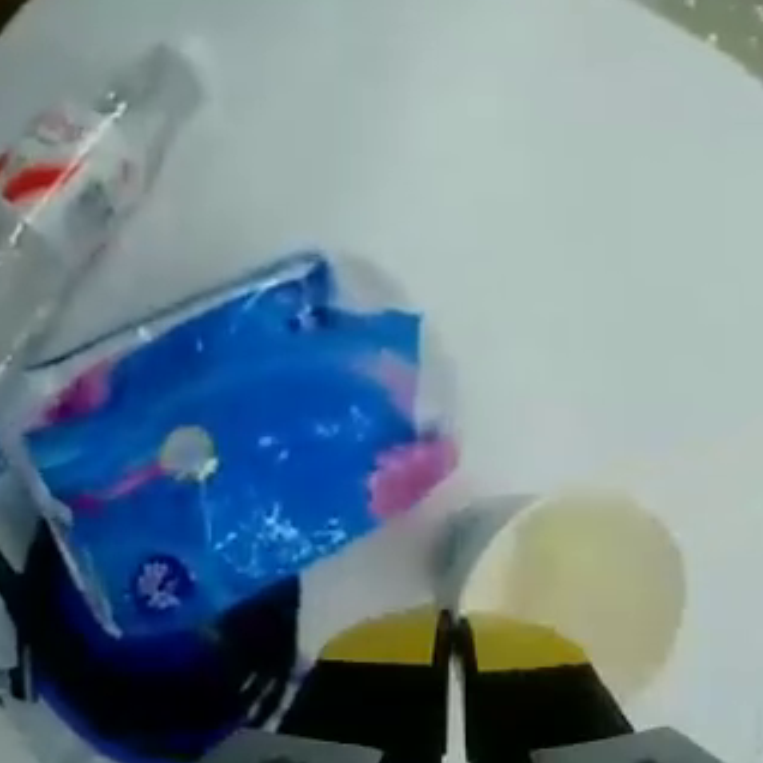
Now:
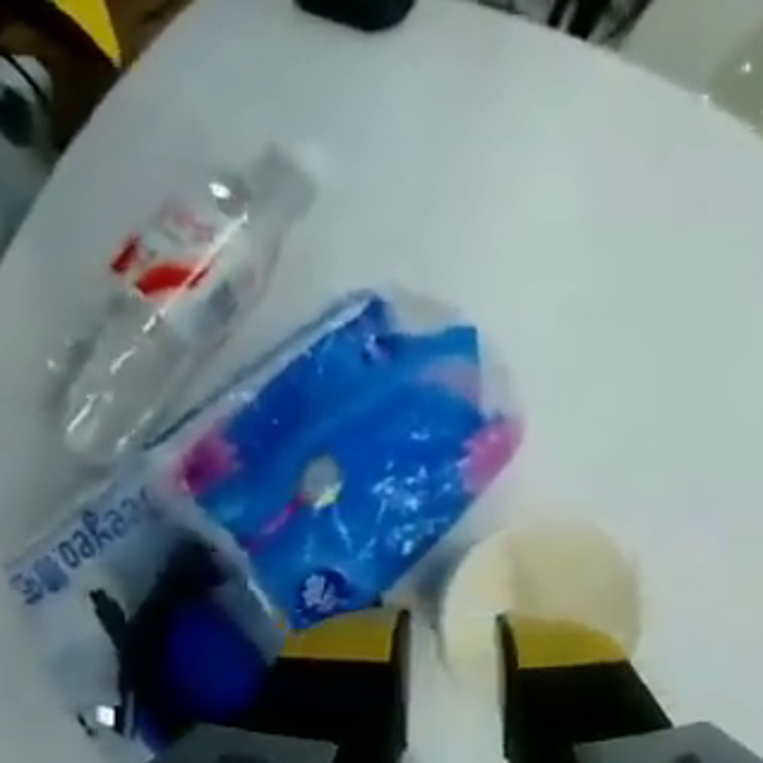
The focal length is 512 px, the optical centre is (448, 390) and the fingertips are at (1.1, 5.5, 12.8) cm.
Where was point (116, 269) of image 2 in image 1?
out of view
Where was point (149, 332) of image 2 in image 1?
[17, 242]
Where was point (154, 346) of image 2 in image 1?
[23, 257]
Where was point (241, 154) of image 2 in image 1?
[128, 59]
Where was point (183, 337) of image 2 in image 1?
[54, 245]
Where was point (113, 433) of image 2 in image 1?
out of view
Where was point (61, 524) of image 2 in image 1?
out of view
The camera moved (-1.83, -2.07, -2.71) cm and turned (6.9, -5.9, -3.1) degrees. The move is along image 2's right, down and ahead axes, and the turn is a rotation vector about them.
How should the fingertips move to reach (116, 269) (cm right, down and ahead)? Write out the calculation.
In image 1: out of view, so can't triangulate
Depth by eye ≈ 17.0 cm
Right of the camera ≈ -13.4 cm
Down from the camera ≈ -4.9 cm
Offset = (right, down, depth) − fingertips = (-13.4, -4.9, 17.0) − (1.1, 5.5, 12.8) = (-14.5, -10.4, 4.2) cm
Between the fingers? no
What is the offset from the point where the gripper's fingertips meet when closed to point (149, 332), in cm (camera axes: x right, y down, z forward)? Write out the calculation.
In image 1: (17, 242)
Lens distortion: too large to triangulate
Depth by eye ≈ 17.5 cm
Right of the camera ≈ -11.7 cm
Down from the camera ≈ -2.3 cm
Offset = (right, down, depth) − fingertips = (-11.7, -2.3, 17.5) − (1.1, 5.5, 12.8) = (-12.8, -7.8, 4.7) cm
Between the fingers? no
